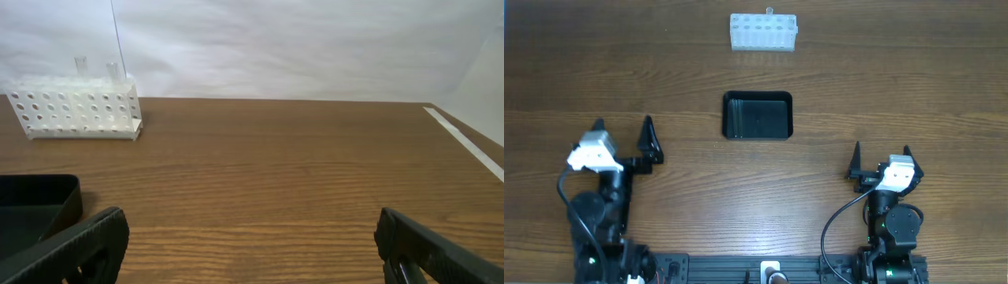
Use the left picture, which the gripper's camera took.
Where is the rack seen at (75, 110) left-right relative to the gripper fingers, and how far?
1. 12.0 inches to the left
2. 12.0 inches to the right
1.
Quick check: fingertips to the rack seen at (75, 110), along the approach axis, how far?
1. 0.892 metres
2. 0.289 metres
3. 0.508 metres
2.
